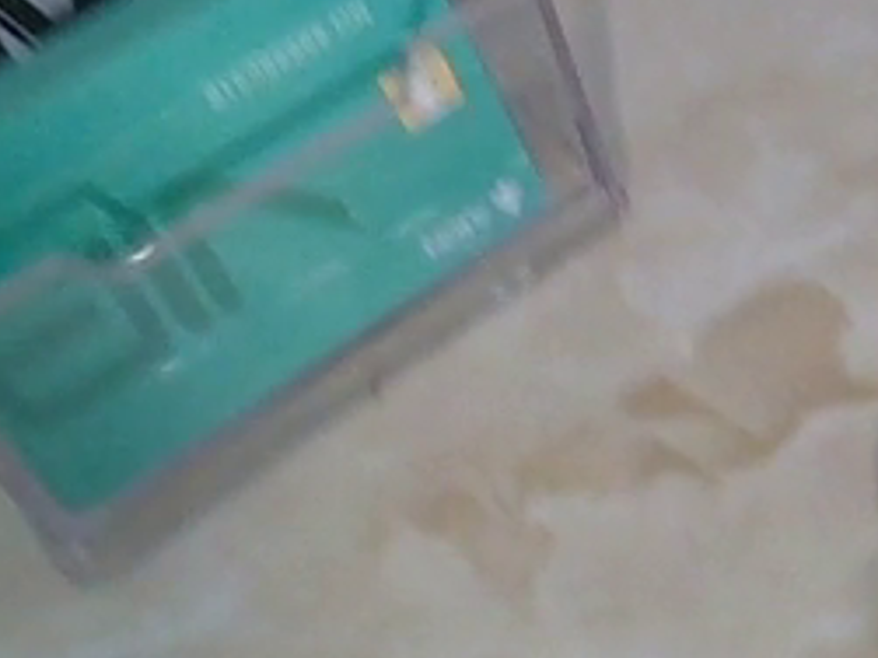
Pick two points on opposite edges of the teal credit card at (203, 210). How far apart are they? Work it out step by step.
Real size: about 6.0 cm
Endpoints: (91, 17), (301, 376)
Size in pixels = sqrt((301 - 91)^2 + (376 - 17)^2) = 416 px
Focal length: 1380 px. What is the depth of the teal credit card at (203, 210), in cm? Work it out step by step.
Distance = focal length * real size / size in pixels = 1380 * 6.0 / 416 = 19.9 cm
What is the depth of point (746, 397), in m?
0.216
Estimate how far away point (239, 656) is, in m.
0.198
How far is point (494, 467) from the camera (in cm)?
21.1
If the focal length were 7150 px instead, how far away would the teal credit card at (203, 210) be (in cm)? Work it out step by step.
Distance = focal length * real size / size in pixels = 7150 * 6.0 / 416 = 103.1 cm
